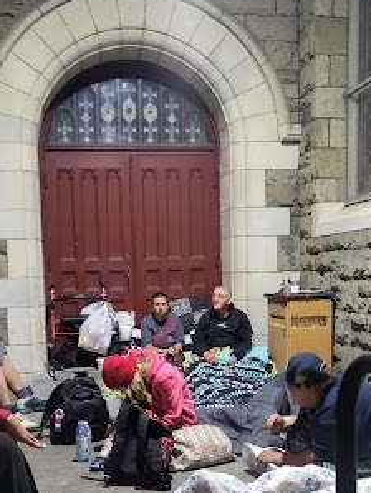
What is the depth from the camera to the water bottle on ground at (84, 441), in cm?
431.2
